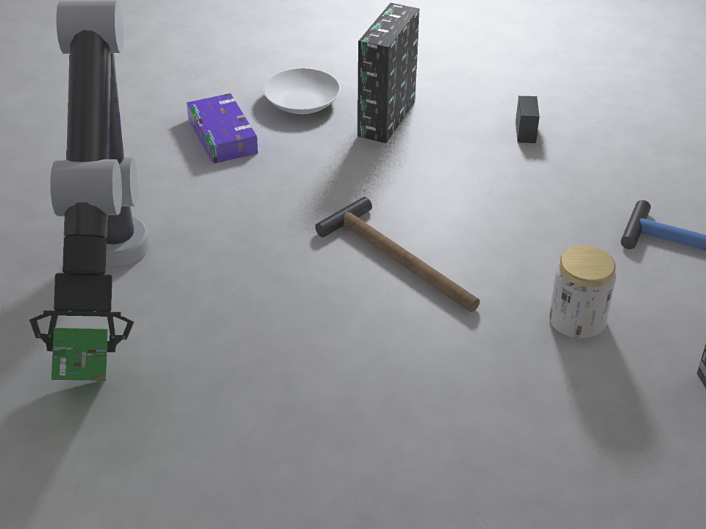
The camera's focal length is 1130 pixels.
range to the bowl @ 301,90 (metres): 2.3
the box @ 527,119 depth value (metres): 2.1
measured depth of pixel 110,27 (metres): 1.7
